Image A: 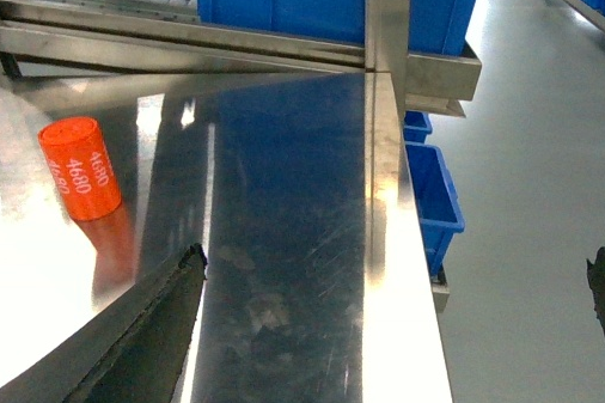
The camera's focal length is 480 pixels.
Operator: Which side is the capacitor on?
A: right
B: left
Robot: B
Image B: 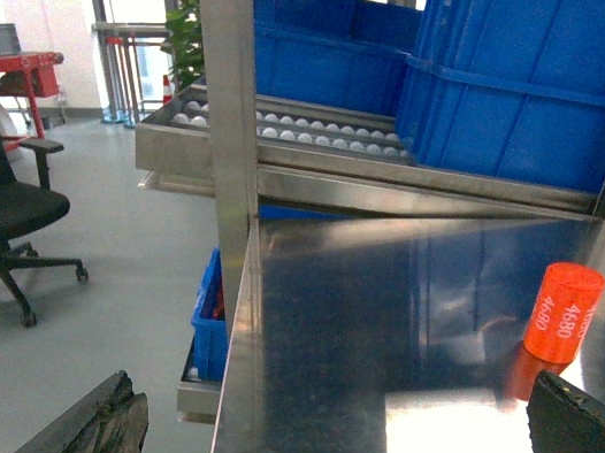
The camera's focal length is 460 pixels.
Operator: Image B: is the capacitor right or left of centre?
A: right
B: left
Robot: A
